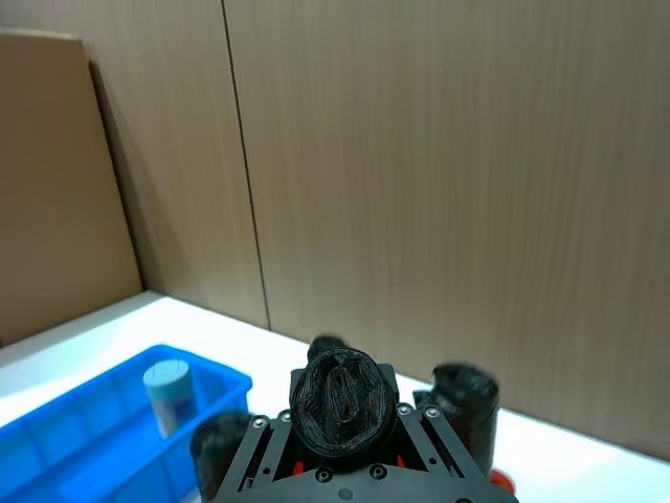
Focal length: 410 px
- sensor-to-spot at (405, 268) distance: 50 cm.
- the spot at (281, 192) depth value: 59 cm.
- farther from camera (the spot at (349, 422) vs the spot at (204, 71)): The spot at (204, 71).
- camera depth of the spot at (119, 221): 85 cm.
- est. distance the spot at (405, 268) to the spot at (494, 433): 25 cm.
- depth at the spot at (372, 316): 56 cm.
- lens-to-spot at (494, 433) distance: 27 cm.
